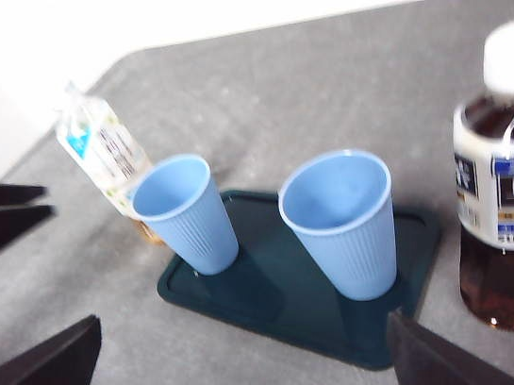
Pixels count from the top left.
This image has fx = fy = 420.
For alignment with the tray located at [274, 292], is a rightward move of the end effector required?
yes
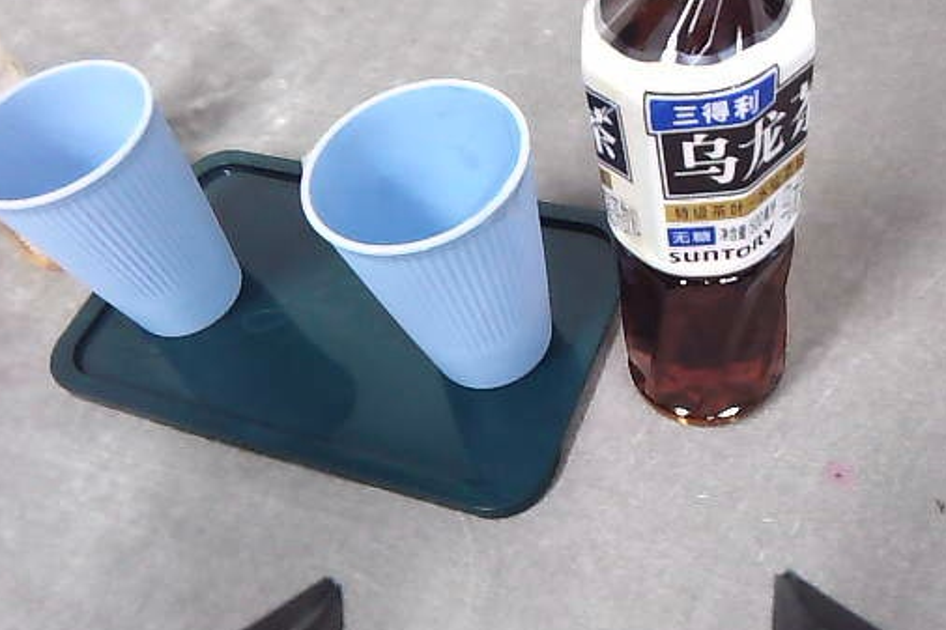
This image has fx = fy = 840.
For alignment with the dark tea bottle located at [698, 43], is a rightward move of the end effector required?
yes
